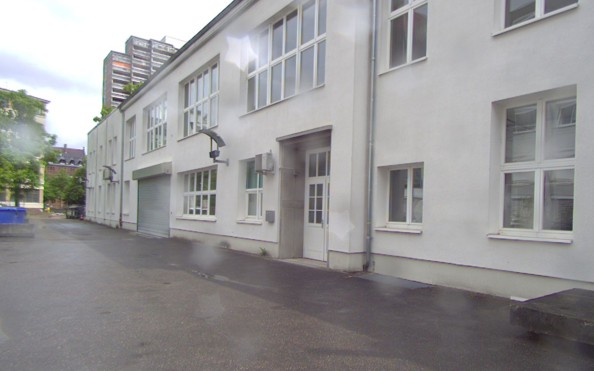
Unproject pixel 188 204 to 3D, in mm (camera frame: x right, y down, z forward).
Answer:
(-5229, 886, 19120)

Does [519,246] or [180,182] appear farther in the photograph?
[180,182]

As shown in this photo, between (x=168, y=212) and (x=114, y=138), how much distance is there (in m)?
14.6

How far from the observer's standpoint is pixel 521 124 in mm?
9343

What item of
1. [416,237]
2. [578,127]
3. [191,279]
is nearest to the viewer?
[578,127]

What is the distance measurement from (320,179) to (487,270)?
5577 mm

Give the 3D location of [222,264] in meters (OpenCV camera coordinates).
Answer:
(-1.93, 1.97, 10.25)

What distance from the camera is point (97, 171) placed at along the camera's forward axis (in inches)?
1442

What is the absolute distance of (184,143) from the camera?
1878 centimetres

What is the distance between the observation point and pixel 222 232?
49.8 feet

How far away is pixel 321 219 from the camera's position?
11.7 meters

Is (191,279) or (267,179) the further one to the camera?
(191,279)

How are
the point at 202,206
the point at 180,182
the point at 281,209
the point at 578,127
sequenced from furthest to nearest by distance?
the point at 202,206 → the point at 180,182 → the point at 281,209 → the point at 578,127

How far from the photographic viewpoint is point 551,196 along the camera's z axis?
9001 mm

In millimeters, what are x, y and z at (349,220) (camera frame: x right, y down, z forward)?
(1239, 807, 9662)

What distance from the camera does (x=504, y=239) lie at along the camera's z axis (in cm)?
720

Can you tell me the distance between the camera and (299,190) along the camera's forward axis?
1248cm

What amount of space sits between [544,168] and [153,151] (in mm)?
20290

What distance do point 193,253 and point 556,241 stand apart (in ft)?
31.9

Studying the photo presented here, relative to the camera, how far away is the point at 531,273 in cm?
680

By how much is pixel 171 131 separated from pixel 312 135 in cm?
1168

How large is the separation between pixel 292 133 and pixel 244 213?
4275mm
